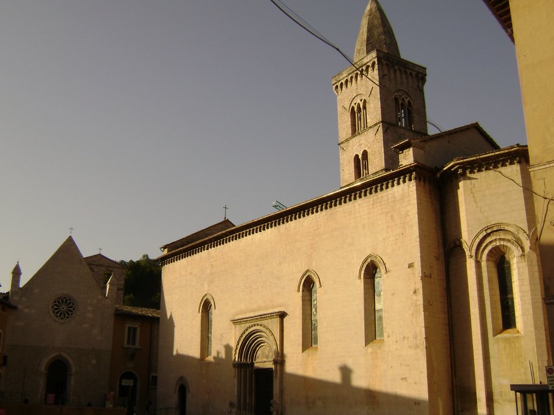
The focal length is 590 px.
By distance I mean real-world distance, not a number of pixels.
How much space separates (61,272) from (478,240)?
80.2 feet

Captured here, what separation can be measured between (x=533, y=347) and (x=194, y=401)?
1658 centimetres

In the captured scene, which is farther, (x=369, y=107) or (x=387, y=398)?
(x=369, y=107)

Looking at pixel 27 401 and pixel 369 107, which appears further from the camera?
pixel 369 107

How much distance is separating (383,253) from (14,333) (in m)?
21.9

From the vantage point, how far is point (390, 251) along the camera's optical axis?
19.7 metres

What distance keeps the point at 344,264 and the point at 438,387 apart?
549cm

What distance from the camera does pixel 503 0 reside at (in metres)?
14.9

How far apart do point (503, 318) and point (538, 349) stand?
1487mm

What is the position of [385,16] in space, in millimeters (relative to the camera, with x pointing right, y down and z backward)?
(8308, -14660, -45211)

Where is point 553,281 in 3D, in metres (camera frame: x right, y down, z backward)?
(5.70, 1.53, -12.20)

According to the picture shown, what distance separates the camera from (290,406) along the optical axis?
872 inches

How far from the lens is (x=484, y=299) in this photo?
17923mm

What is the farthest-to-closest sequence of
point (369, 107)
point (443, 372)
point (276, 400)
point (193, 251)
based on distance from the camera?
point (369, 107), point (193, 251), point (276, 400), point (443, 372)

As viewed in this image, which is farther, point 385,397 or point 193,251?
point 193,251

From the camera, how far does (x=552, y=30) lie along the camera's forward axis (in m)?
13.4

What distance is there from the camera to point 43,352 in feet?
105

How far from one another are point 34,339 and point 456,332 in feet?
76.8

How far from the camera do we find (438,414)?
17.3 meters

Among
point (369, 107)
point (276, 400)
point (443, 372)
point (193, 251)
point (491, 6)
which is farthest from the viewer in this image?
point (369, 107)

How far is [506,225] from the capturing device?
1782cm

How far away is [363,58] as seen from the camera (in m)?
41.9

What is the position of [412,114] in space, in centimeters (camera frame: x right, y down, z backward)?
(947, -653, -4136)
